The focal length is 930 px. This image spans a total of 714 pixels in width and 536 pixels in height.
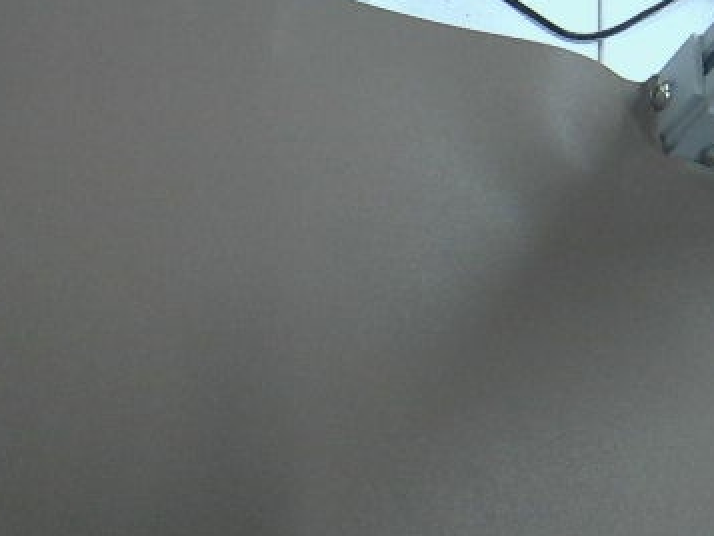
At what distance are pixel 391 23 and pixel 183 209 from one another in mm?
105

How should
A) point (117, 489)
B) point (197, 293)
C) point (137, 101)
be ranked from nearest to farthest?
1. point (117, 489)
2. point (197, 293)
3. point (137, 101)

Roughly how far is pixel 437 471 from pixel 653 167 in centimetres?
13.4

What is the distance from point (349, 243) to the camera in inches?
10.31

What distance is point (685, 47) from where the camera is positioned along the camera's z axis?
12.45 inches

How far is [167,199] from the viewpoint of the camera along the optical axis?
251mm

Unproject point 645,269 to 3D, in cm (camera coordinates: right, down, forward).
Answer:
(8.5, 0.0, 28.8)

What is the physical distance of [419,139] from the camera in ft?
0.947

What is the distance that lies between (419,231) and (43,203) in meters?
0.106

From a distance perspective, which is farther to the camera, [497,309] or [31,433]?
[497,309]

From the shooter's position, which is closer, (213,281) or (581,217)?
(213,281)

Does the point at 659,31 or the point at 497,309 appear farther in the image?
the point at 659,31

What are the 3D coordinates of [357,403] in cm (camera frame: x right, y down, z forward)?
(0.0, 3.4, 23.8)

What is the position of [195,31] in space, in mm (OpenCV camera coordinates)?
(-50, -73, 284)

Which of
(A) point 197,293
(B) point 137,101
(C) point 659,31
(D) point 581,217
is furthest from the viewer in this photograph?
(C) point 659,31

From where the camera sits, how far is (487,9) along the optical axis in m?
0.474

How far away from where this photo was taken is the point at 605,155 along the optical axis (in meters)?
0.307

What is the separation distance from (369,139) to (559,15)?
0.243 meters

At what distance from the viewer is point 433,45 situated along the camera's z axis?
0.311m

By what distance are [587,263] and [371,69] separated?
0.294ft

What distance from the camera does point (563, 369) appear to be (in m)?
0.262

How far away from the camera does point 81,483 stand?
0.207 m

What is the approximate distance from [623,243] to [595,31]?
229 millimetres
